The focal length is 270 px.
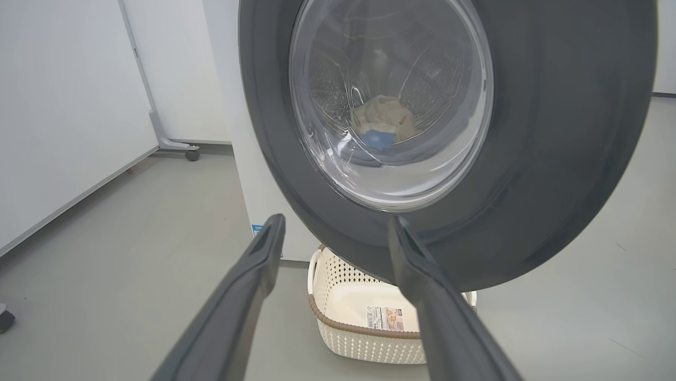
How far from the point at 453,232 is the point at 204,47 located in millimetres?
1051

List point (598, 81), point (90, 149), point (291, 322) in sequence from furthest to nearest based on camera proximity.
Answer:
point (90, 149) > point (291, 322) > point (598, 81)

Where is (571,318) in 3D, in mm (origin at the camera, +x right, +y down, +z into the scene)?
(504, 278, 563)

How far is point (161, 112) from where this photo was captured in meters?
1.10

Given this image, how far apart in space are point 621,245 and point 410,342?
0.79m

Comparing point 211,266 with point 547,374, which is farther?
point 211,266

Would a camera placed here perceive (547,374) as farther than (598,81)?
Yes

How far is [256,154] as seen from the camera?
1.682 ft

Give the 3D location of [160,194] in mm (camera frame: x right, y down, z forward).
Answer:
(-664, 17, 977)

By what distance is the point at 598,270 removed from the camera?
67.3cm

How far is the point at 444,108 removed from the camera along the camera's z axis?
46.9cm

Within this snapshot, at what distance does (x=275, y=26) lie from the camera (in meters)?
0.38

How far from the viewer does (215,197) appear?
960 millimetres

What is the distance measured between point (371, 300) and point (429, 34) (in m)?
0.54

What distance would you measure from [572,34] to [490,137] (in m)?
0.09

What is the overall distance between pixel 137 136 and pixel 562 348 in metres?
1.46

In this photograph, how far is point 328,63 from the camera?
44.8cm

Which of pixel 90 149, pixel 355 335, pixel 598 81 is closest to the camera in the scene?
pixel 598 81

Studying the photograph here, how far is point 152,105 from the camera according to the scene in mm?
1083

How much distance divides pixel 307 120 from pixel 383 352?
410 millimetres

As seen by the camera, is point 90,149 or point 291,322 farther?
point 90,149

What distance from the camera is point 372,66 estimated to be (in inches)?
18.41

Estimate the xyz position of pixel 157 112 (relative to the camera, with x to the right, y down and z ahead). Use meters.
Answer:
(-0.770, -0.331, 1.099)
